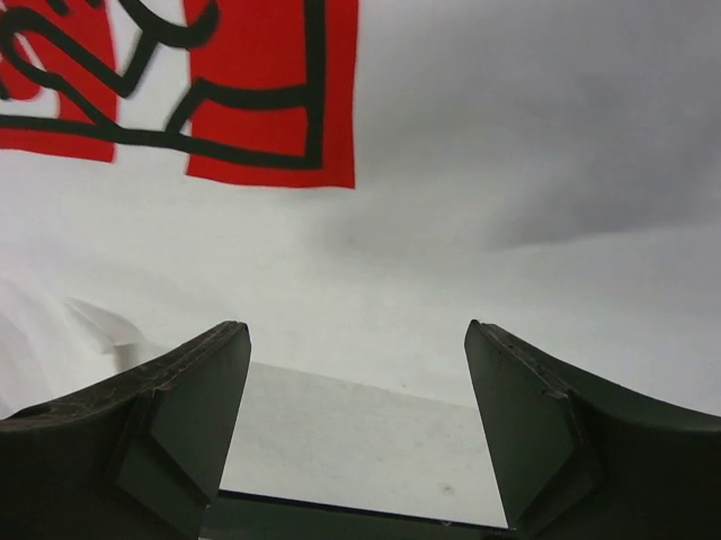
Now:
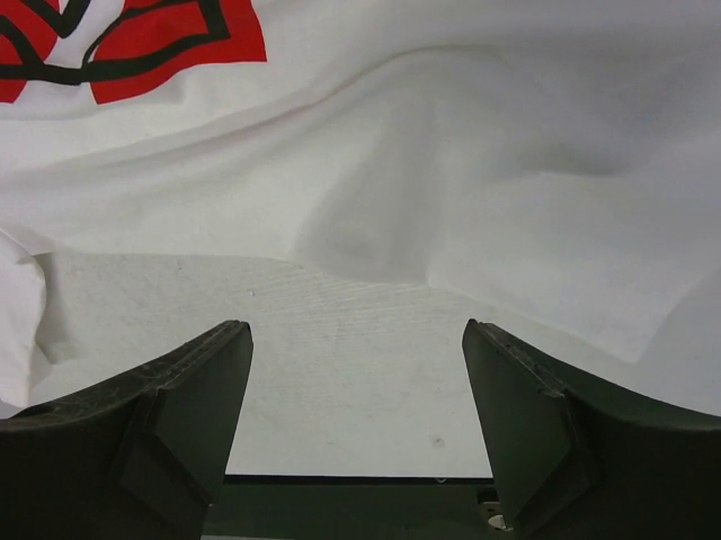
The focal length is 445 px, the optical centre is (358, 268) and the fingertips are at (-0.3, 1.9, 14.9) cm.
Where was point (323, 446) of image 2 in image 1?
[329, 478]
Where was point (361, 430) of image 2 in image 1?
[369, 470]
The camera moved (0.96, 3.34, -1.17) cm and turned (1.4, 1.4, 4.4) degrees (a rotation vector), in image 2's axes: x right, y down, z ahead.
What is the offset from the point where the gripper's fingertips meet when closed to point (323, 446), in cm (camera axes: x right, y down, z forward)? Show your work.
In image 1: (329, 478)
Lens distortion: small
With the camera's turn undone = (329, 478) rotated by (-1.4, -1.4, -4.4) degrees = (335, 494)
Shift in y = 494 - 446 = 48 px
Pixels from centre = 494 - 268 = 226 px
Depth = (focal length · move down - pixels from centre · move ahead) / shift = (445 · 3.34 - 226 · (-1.17)) / 48 = (1486.3 - (-264.42)) / 48 = 1750.72 / 48 = 36.5 cm
Right of the camera = (x - centre x) · depth / focal length = (323 - 358) · 36.5 / 445 = -2.9 cm
Down from the camera = (y - centre y) · depth / focal length = (446 - 268) · 36.5 / 445 = 14.6 cm
Offset = (right, down, depth) - fingertips = (-2.9, 14.6, 36.5) - (-0.3, 1.9, 14.9) = (-2.6, 12.7, 21.6) cm
Between the fingers? no
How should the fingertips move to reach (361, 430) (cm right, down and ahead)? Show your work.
In image 1: (369, 470)
Lens distortion: small
With the camera's turn undone = (369, 470) rotated by (-1.4, -1.4, -4.4) degrees = (374, 482)
Shift in y = 482 - 430 = 52 px
Pixels from centre = 482 - 268 = 214 px
Depth = (focal length · move down - pixels from centre · move ahead) / shift = (445 · 3.34 - 214 · (-1.17)) / 52 = (1486.3 - (-250.38)) / 52 = 1736.68 / 52 = 33.4 cm
Right of the camera = (x - centre x) · depth / focal length = (361 - 358) · 33.4 / 445 = 0.2 cm
Down from the camera = (y - centre y) · depth / focal length = (430 - 268) · 33.4 / 445 = 12.2 cm
Offset = (right, down, depth) - fingertips = (0.2, 12.2, 33.4) - (-0.3, 1.9, 14.9) = (0.5, 10.3, 18.5) cm
Between the fingers? no
